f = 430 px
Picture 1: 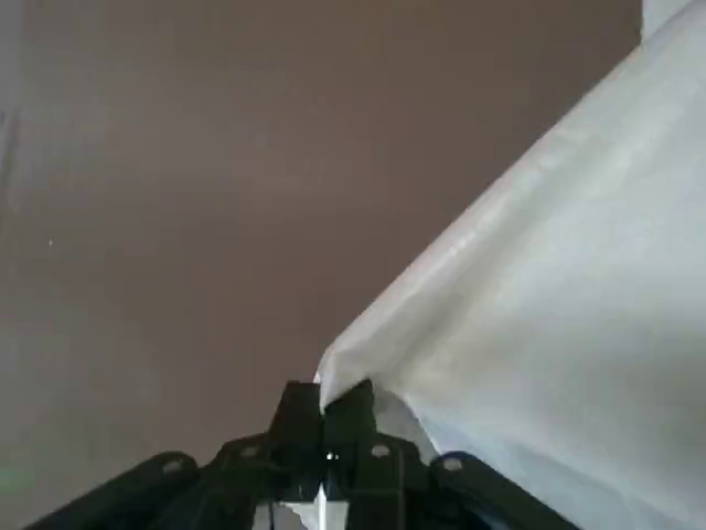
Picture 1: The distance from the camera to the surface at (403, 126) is 21.4 centimeters.
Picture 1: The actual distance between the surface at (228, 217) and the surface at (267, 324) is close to 8.7 centimeters.
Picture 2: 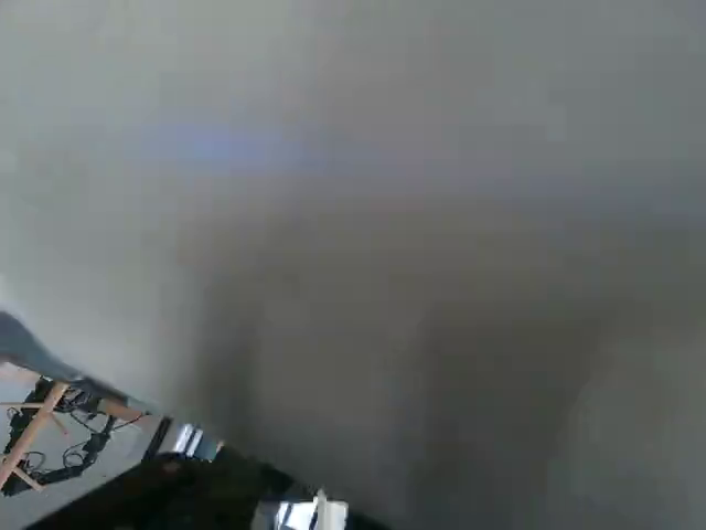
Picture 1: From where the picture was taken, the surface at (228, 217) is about 29.8 centimeters away.
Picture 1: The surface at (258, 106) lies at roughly 28.9 centimeters from the camera.
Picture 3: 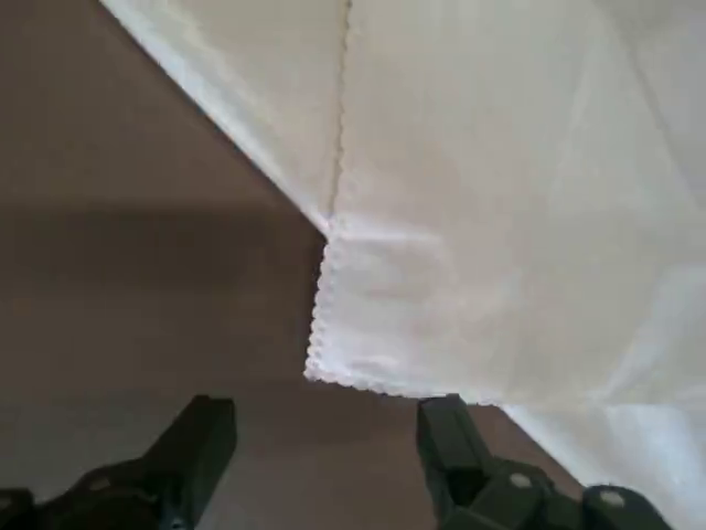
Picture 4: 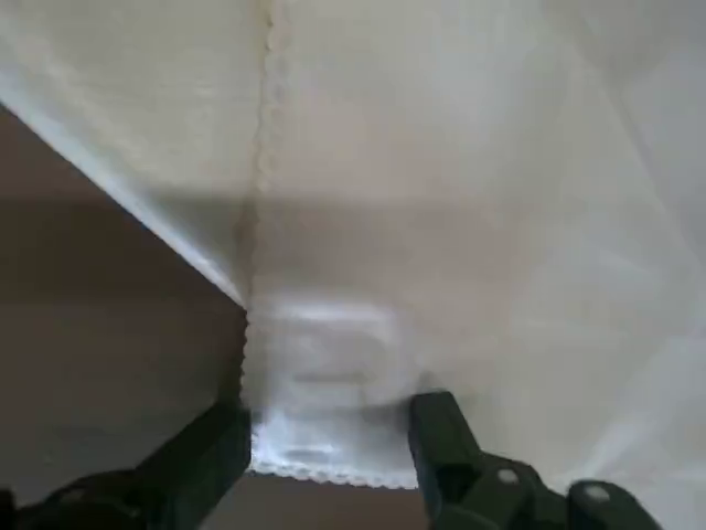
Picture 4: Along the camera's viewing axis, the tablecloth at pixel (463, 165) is 13.5 centimeters out.
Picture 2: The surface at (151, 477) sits 9.4 centimeters from the camera.
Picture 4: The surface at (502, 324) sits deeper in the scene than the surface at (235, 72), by 3.9 centimeters.
